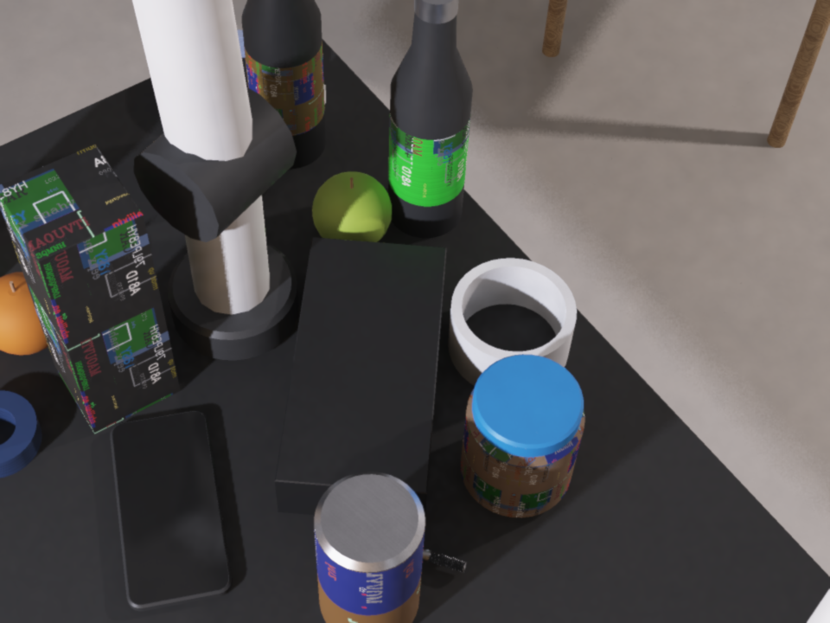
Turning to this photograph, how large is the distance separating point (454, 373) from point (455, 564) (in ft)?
0.520

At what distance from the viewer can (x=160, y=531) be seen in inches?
36.27

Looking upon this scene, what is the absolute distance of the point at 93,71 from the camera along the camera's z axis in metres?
2.110

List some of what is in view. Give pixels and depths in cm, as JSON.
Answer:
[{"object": "box", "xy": [92, 285], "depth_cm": 85.0}]

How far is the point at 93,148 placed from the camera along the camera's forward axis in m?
0.857

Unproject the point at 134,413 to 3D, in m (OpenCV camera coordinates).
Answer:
(-0.202, 0.073, 0.981)

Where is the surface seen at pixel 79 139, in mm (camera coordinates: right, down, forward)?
(-279, -143, 1133)

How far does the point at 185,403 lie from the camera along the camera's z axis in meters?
0.989

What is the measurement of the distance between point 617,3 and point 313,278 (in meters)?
1.384

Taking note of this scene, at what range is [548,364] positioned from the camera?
0.900 meters

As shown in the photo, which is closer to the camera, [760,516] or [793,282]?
[760,516]

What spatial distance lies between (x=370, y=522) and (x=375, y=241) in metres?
0.308

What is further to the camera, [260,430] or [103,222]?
[260,430]

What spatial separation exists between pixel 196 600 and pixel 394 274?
0.274 m

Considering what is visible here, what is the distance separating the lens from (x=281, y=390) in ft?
3.274

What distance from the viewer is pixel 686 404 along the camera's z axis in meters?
1.792

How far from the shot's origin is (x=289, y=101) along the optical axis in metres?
1.057

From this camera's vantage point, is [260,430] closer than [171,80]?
No
